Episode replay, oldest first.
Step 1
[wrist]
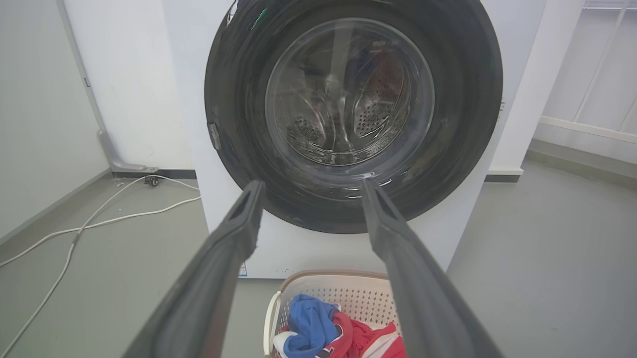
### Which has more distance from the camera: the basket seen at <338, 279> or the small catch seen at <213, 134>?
the basket

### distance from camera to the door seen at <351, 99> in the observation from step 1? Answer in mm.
approximately 480mm

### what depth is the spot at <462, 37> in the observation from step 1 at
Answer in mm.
approximately 354mm

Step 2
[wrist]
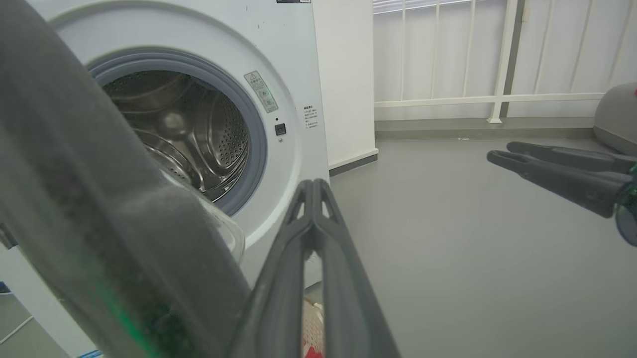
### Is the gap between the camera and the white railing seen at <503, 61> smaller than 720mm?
no

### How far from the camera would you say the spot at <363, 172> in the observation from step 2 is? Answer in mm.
approximately 1349mm

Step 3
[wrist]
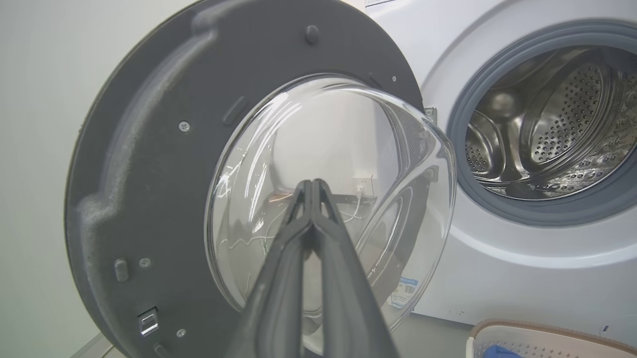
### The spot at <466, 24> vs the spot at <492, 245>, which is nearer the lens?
the spot at <466, 24>

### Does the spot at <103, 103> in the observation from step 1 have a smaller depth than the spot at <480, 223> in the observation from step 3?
no

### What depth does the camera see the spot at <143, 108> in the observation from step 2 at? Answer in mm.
approximately 690mm

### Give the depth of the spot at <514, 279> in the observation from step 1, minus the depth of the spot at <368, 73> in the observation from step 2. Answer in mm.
-545mm

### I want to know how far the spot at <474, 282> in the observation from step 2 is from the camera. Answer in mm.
approximately 676mm

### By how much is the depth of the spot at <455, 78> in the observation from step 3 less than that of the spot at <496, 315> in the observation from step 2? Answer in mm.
162mm

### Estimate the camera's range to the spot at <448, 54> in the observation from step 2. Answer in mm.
approximately 1567mm

